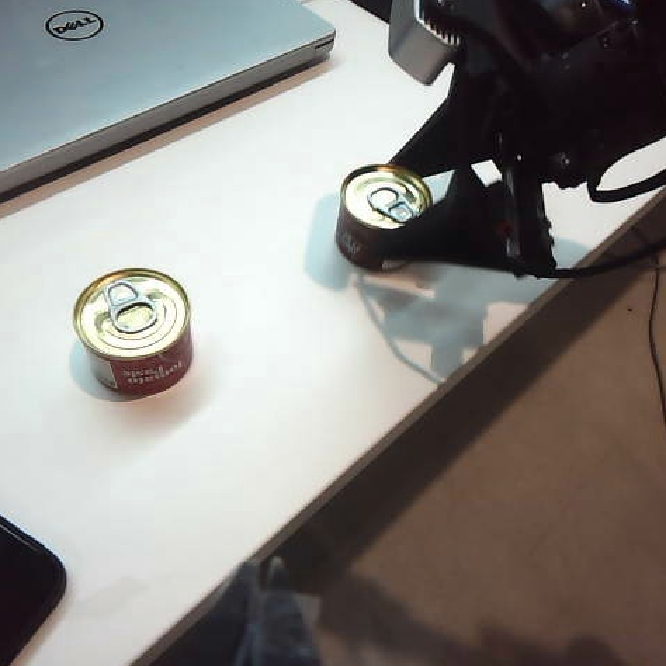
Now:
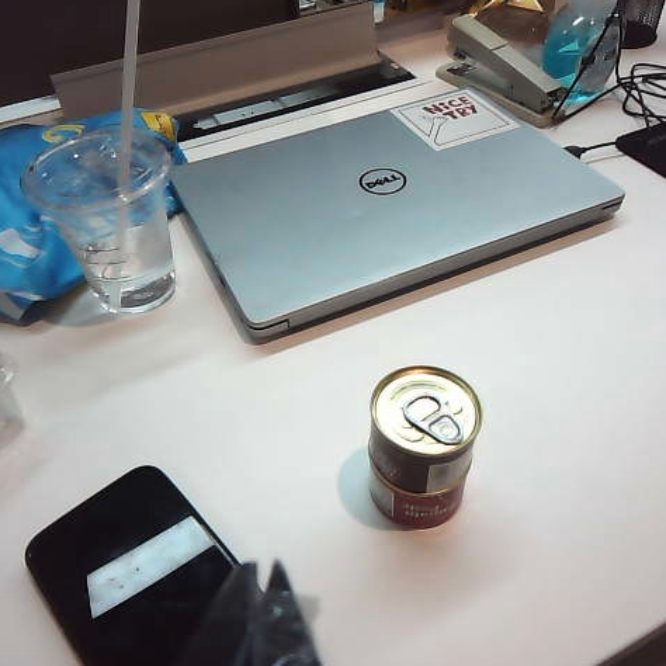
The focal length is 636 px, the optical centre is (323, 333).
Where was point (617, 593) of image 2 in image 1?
[343, 412]
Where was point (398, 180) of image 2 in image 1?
[93, 23]
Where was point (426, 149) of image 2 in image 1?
out of view
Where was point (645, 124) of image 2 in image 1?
out of view
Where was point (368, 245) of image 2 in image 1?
[63, 99]
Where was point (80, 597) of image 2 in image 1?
out of view
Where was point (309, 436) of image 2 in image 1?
[16, 321]
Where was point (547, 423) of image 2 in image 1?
[274, 268]
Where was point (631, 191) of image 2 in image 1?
[344, 31]
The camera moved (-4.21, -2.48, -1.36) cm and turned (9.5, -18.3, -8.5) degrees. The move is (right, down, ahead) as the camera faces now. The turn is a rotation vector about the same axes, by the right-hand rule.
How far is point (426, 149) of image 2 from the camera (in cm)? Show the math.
In image 1: out of view, so can't triangulate
Depth by eye ~ 57.2 cm
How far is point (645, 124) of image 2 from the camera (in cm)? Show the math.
In image 1: out of view, so can't triangulate
Depth by eye ~ 62.5 cm
